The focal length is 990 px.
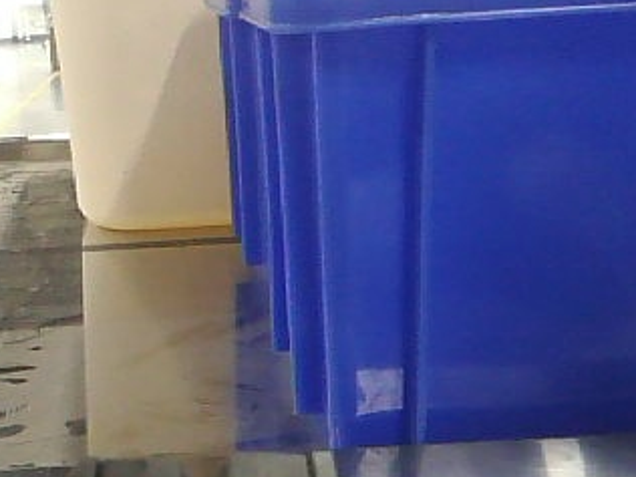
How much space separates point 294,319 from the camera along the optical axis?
35.1 centimetres

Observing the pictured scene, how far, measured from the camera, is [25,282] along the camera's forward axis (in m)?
0.581

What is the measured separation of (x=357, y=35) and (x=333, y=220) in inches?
2.34

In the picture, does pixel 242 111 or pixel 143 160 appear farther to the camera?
pixel 143 160

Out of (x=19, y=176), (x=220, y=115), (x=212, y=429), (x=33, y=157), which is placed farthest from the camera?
(x=33, y=157)

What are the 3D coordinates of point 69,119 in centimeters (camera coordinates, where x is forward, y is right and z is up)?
(67.6, -17.2, 8.3)

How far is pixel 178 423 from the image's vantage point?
39.6 centimetres

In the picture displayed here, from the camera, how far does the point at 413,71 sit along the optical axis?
0.312 meters

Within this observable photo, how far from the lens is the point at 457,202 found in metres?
0.326

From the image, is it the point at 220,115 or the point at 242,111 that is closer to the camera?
the point at 242,111

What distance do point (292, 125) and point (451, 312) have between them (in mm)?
81

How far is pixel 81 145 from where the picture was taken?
26.54 inches

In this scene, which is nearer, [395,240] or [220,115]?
[395,240]

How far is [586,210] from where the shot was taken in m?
0.333

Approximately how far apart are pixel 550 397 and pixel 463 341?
3.7cm

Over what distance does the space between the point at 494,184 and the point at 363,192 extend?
0.041m

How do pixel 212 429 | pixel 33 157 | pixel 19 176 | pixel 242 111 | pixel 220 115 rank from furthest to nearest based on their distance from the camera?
pixel 33 157 → pixel 19 176 → pixel 220 115 → pixel 242 111 → pixel 212 429

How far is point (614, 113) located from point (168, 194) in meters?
0.405

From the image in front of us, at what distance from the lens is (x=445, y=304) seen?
0.334 meters

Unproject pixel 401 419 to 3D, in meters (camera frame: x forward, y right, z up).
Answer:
(0.342, 0.028, -0.062)

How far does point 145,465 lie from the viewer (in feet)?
0.349

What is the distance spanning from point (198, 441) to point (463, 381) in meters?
0.106

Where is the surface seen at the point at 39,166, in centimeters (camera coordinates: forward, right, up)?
(93.3, -26.7, 7.0)
